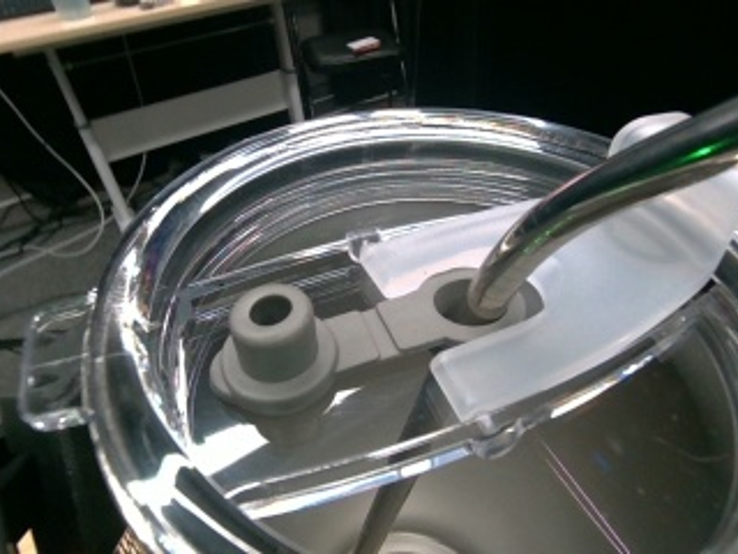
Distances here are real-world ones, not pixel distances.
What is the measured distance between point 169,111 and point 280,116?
0.45 meters

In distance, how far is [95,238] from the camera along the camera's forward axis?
6.198 ft

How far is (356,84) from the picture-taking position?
83.64 inches

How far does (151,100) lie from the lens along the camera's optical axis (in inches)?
69.70

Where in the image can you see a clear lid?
(247, 231)

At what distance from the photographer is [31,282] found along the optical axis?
1706mm

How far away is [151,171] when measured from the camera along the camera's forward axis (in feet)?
7.02

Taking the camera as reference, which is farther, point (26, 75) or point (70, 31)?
point (26, 75)

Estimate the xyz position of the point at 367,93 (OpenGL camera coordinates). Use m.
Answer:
(-0.002, 0.793, -2.164)

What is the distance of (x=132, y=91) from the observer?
1.72 metres

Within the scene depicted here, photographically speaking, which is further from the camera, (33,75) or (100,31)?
(33,75)

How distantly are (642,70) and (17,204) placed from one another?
2168 mm

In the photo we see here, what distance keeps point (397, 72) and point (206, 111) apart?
797 millimetres

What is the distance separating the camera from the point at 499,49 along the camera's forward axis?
4.613 feet

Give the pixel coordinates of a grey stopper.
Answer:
(273, 347)

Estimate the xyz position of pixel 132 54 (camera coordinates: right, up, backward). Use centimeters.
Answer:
(-76.5, 72.3, -164.8)

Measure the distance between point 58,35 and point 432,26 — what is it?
1.06m

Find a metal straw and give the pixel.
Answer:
(637,148)

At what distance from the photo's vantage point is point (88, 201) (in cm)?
199.8

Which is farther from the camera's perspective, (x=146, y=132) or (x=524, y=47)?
(x=146, y=132)
